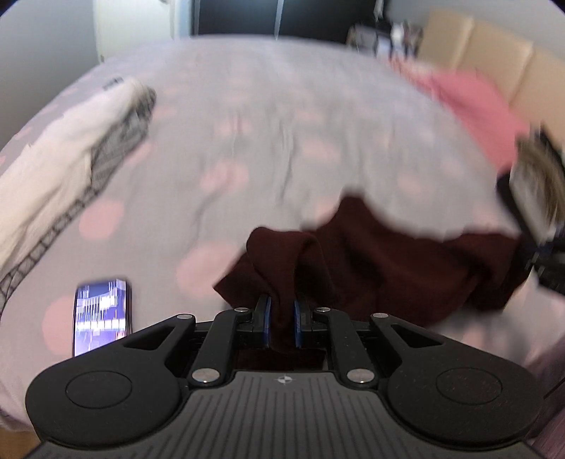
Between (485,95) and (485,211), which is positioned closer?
(485,211)

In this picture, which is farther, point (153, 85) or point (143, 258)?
point (153, 85)

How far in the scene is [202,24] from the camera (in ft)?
5.55

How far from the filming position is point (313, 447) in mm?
38

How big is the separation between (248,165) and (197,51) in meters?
0.86

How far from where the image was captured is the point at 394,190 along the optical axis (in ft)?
1.34

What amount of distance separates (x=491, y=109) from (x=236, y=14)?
2.12 metres

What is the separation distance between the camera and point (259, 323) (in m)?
0.10

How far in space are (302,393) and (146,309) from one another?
0.24 m

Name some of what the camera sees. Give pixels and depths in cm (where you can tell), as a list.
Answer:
- phone [101, 316]: 21.3 cm
- dark red garment [388, 261]
- bed [283, 117]: 50.6 cm

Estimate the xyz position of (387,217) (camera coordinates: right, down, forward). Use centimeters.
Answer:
(15.1, -2.7, 36.4)

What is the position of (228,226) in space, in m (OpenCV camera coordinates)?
(-0.067, -0.011, 0.312)

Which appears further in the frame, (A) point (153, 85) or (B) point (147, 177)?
(A) point (153, 85)

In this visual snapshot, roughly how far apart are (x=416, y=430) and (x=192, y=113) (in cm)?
57.1

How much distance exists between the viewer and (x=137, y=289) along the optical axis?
0.25m

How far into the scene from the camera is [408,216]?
0.37 m

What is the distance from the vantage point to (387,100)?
698 millimetres

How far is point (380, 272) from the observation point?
210 millimetres
